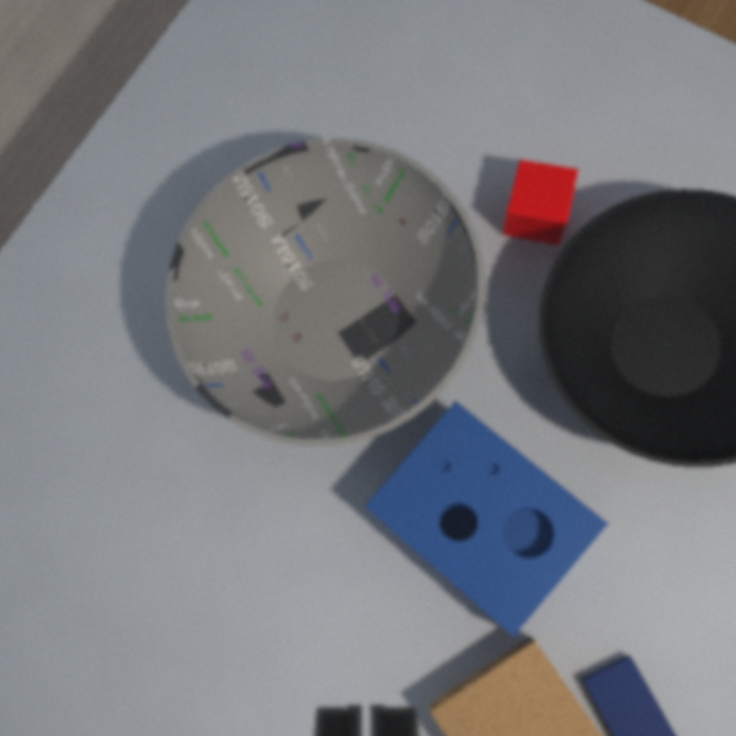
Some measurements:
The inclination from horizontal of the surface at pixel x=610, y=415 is 47 degrees.
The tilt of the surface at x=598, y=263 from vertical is 45 degrees.
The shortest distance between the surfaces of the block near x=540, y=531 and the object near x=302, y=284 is 0.013 metres.
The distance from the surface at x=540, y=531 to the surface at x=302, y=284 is 0.195 metres.
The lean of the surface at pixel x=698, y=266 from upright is 50 degrees.
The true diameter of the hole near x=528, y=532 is 0.025 metres.
